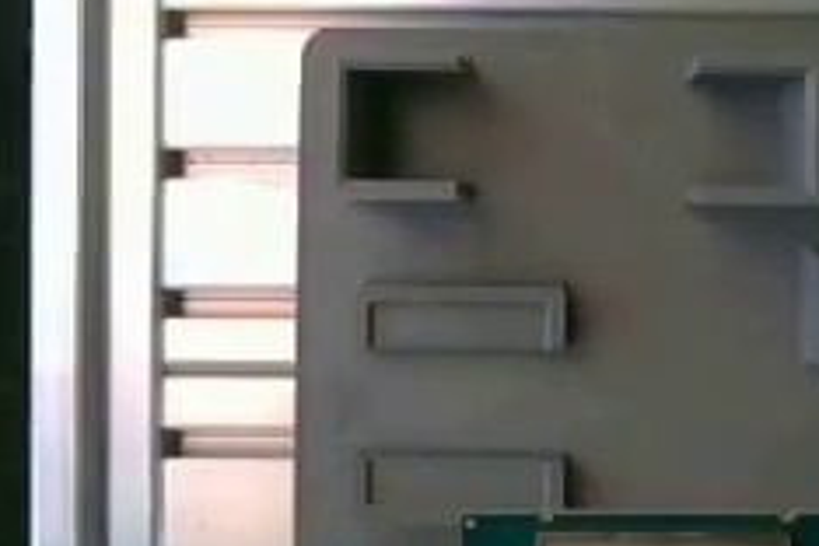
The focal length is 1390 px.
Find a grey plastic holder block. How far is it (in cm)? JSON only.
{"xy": [407, 316], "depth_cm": 37.8}
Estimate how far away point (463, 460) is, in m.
0.378
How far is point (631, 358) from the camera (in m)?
0.388
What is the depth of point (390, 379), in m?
0.385
